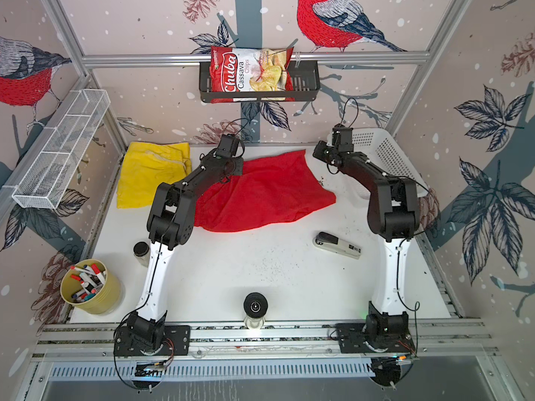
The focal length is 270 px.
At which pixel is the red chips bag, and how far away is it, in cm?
(231, 69), 90.3 cm
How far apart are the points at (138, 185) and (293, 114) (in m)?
0.714
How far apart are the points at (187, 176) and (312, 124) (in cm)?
72.6
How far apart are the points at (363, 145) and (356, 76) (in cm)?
30.7
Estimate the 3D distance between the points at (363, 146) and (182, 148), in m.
0.797
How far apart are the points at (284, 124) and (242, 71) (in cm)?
39.9
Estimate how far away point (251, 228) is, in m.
0.964
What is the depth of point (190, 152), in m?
1.234
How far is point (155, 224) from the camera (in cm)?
62.3
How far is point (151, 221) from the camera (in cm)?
63.2
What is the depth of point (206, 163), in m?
0.776
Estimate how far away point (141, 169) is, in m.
1.103
